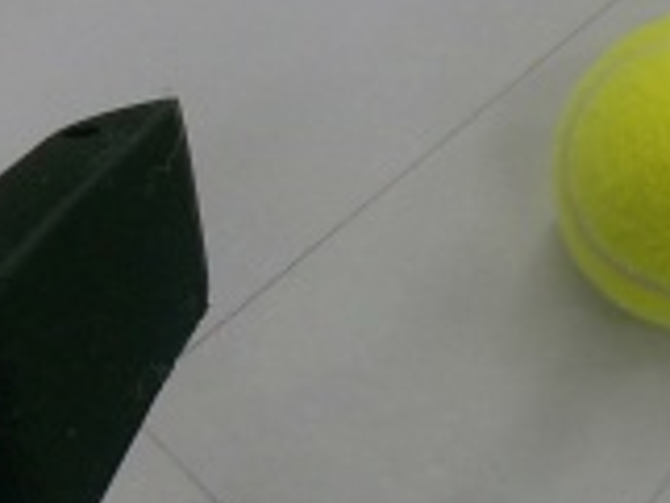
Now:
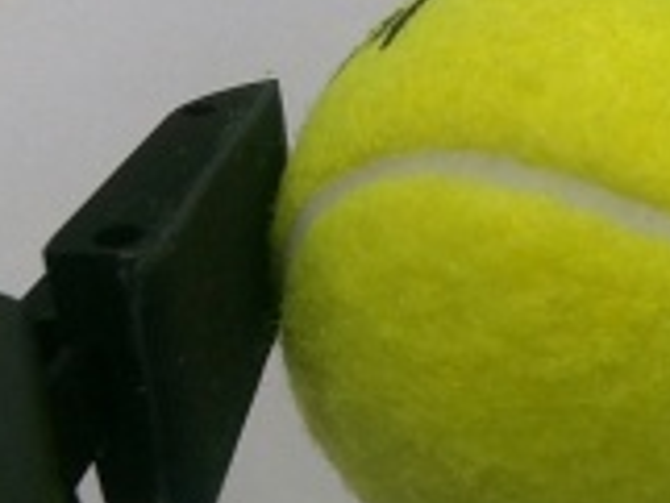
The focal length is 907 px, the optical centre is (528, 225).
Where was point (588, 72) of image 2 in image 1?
moved
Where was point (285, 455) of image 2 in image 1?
hidden
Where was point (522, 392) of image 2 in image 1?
moved
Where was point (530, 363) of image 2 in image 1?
moved
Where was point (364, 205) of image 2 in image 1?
moved
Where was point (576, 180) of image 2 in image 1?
moved
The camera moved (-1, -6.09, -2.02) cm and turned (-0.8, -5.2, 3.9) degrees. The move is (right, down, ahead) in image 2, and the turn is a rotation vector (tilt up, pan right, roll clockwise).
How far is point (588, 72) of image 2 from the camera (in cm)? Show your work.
Match in image 1: it moved, so can't triangulate
Depth by eye ≈ 8.0 cm
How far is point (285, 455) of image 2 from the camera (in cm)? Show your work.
Match in image 1: hidden, so can't triangulate
Depth by eye ≈ 22.9 cm
